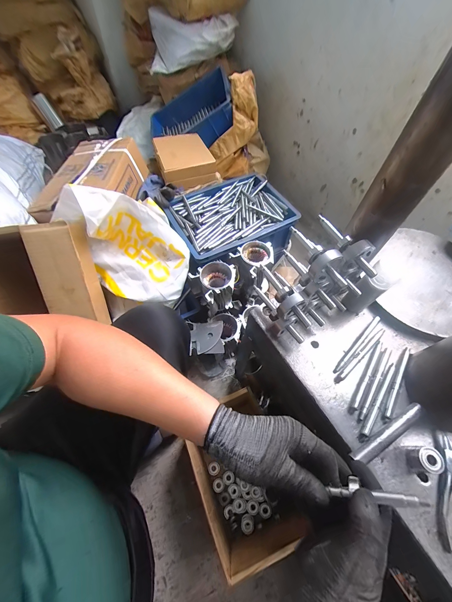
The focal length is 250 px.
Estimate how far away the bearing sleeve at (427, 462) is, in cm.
34.5
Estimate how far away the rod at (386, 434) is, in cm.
35.9
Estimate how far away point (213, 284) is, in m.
0.722
